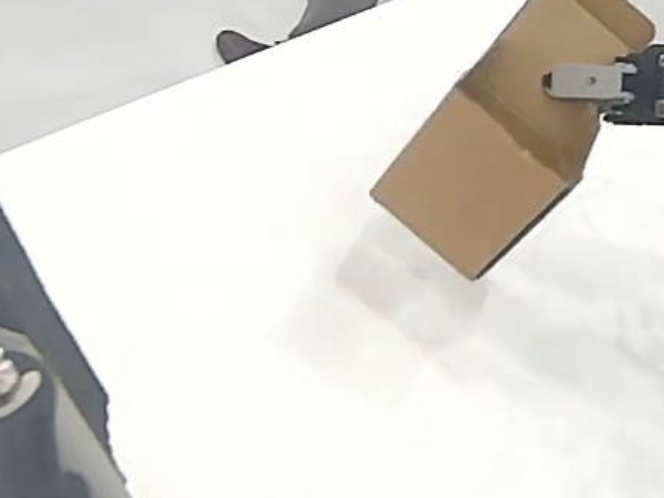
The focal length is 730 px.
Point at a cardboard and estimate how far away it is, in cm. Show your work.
Pixel: (498, 151)
Opposite edges: (424, 242), (628, 3)
Apparent size = √((628 - 424)² + (242 - 3)²) = 314 px
True size ≈ 20.0 cm
Depth = focal length · true size / apparent size = 730 · 20.0 / 314 = 46.5 cm
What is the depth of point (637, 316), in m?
0.58
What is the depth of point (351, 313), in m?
0.47
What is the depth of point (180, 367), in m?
0.39
